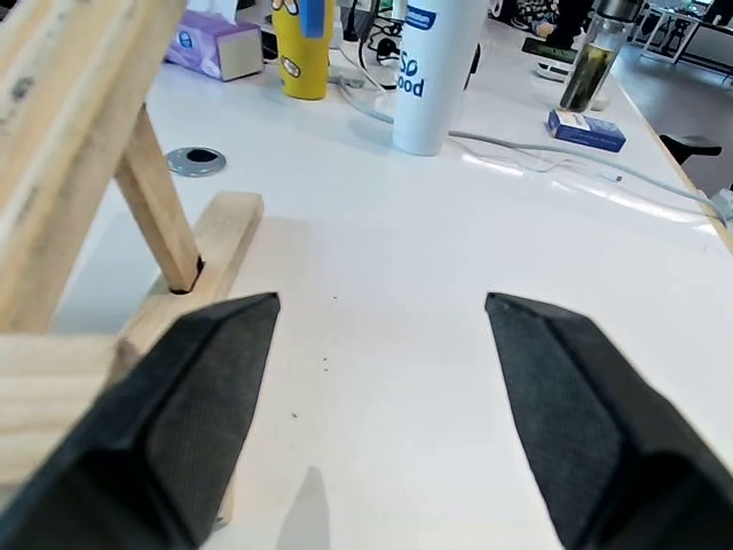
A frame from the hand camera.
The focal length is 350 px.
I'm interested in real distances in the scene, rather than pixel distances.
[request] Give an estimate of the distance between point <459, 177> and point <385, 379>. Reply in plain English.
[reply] About 11.5 inches, straight-line.
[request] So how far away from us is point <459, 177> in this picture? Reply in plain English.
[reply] The depth is 16.2 inches.
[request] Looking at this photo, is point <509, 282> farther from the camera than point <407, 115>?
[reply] No
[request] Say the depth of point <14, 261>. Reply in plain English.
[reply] I'd estimate 3.3 inches.
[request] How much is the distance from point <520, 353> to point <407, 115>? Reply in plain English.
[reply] They're about 16.0 inches apart.
